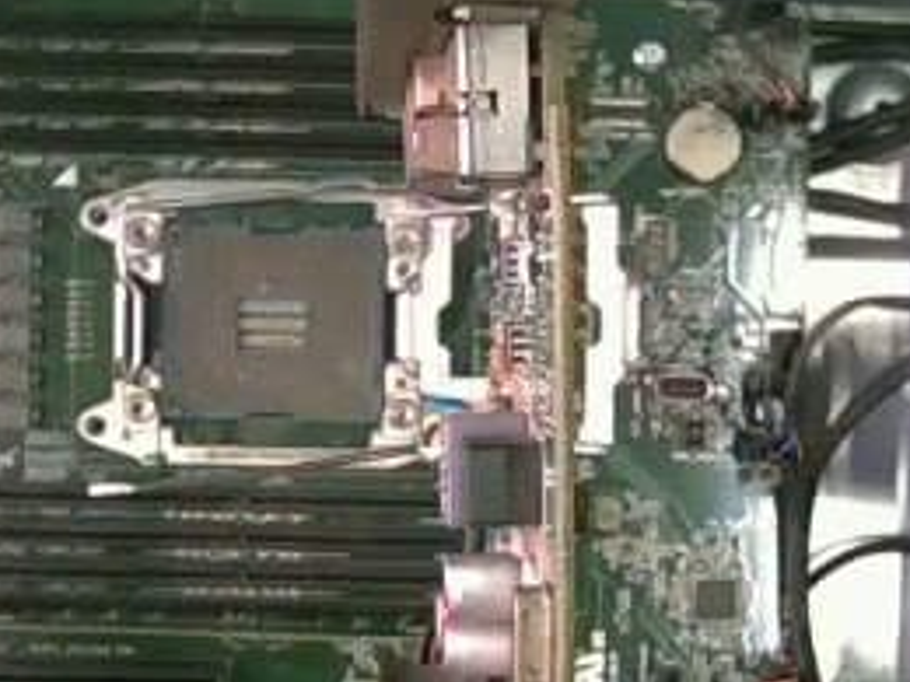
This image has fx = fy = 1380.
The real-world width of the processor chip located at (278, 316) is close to 60 millimeters.
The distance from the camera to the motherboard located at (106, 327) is 364 millimeters.
